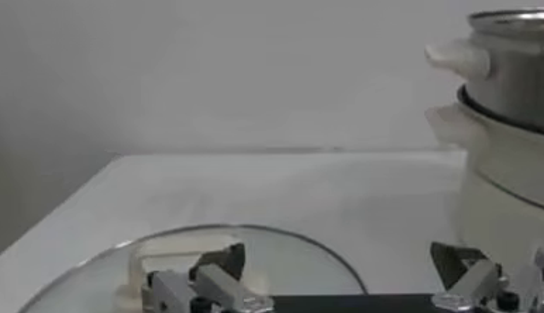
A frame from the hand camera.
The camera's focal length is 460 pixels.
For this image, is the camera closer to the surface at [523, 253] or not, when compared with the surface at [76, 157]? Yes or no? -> yes
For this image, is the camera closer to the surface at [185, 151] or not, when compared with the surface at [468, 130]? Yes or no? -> no
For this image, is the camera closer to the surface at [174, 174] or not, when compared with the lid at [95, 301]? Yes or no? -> no
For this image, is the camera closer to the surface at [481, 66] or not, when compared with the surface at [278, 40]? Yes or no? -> yes
